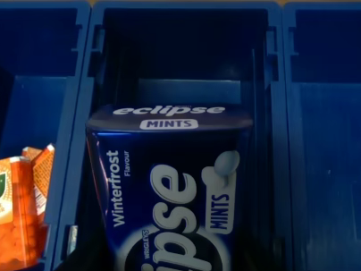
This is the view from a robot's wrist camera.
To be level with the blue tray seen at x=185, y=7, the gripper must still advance 93 mm.
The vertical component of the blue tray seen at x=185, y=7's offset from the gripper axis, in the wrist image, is 59 mm up.
